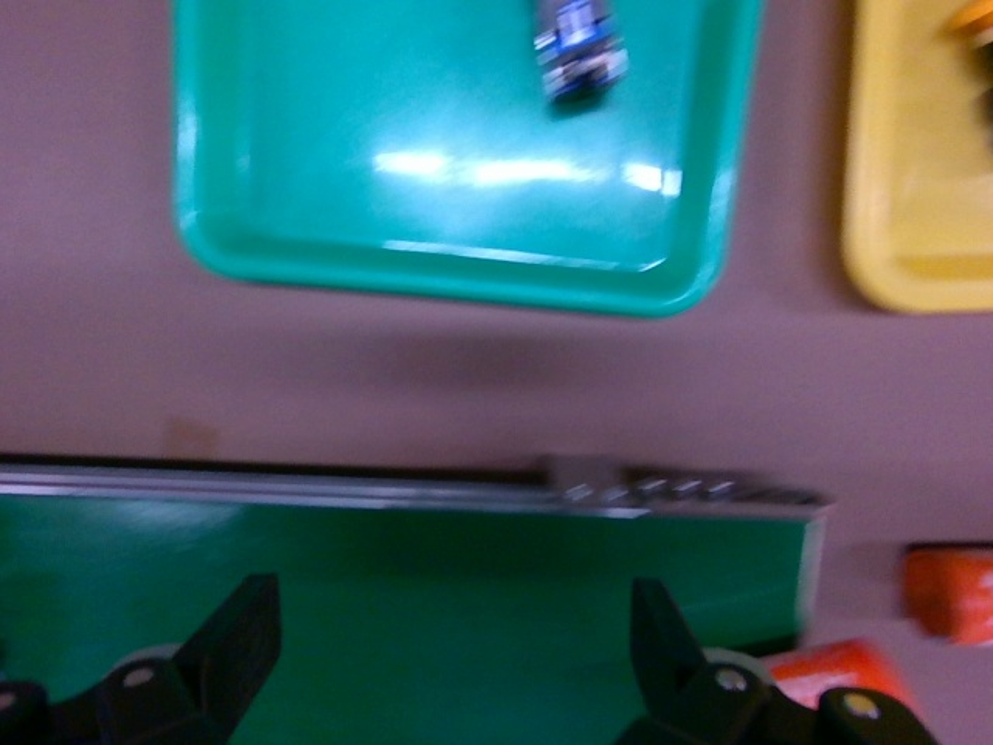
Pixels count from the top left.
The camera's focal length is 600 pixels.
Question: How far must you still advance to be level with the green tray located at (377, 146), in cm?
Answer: 14.5 cm

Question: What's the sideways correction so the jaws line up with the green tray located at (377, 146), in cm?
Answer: left by 4.7 cm

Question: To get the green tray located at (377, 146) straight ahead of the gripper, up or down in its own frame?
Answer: up

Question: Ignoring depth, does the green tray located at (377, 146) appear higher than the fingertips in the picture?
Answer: yes

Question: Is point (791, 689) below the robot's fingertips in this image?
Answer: yes

